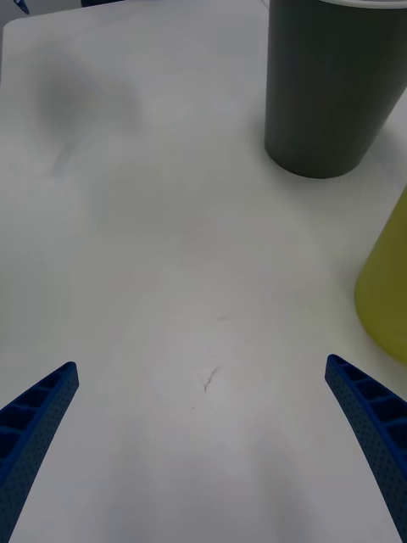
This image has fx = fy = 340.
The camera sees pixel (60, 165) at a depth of 50 cm.
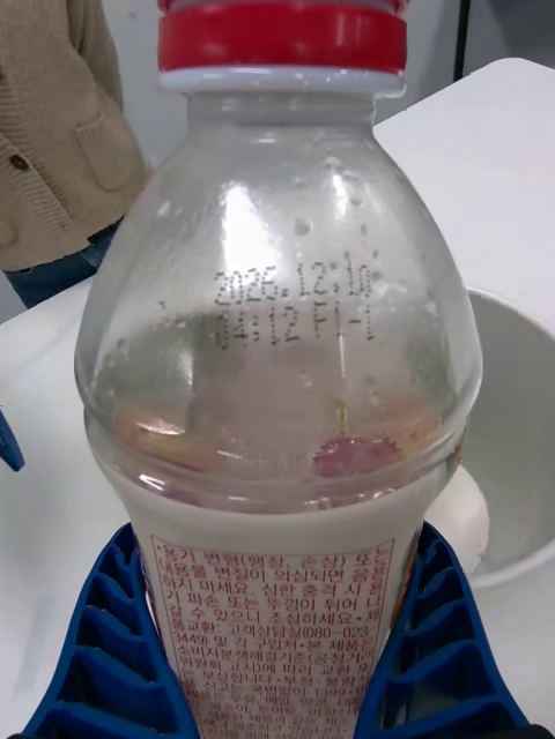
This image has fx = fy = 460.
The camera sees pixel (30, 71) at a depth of 55 cm.
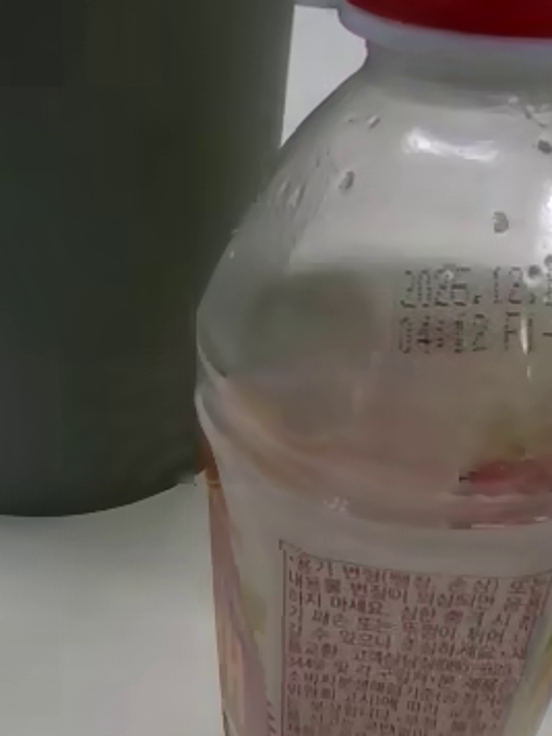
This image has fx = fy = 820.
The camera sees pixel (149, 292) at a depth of 25 cm.
